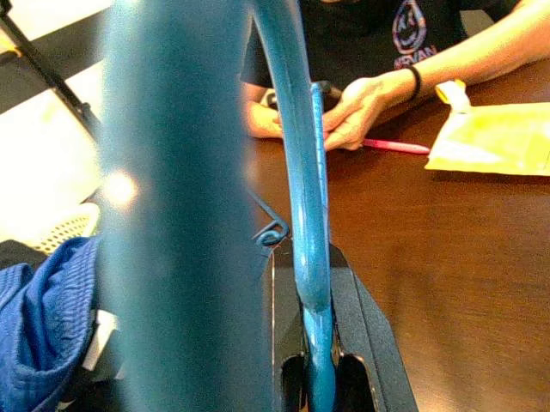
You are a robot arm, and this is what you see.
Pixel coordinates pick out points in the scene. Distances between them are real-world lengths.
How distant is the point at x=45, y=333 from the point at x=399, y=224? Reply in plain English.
Measured in 3D, the distance from the point at x=399, y=224 to the point at x=45, y=333 is 27.3 centimetres.

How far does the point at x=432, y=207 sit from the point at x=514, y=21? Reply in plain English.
Going straight from the point at x=514, y=21 to the point at x=432, y=207 covers 28.5 centimetres.

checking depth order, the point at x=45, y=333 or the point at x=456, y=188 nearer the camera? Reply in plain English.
From the camera's viewpoint, the closer of the point at x=45, y=333 and the point at x=456, y=188 is the point at x=45, y=333.

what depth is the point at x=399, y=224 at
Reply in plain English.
Looking through the camera, the point at x=399, y=224 is about 31.3 centimetres away.

